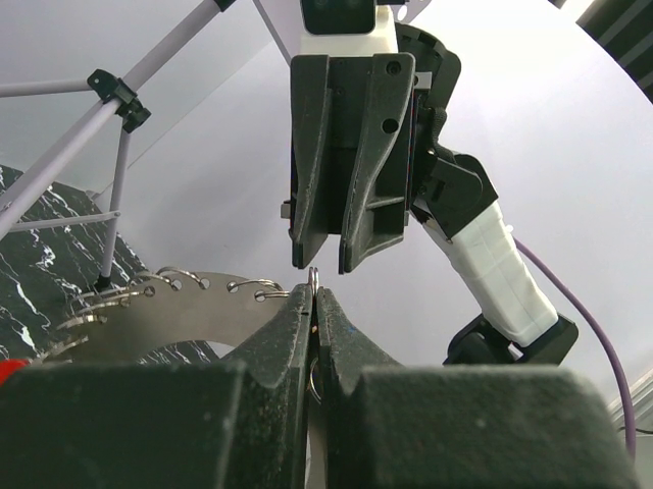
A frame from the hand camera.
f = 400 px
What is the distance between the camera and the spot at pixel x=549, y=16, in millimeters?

808 mm.

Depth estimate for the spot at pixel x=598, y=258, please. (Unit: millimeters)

759 mm.

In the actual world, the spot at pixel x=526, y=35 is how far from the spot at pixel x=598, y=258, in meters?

0.472 m.

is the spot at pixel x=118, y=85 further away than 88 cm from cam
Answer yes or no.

No.

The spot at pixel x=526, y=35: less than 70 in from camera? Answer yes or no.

Yes.

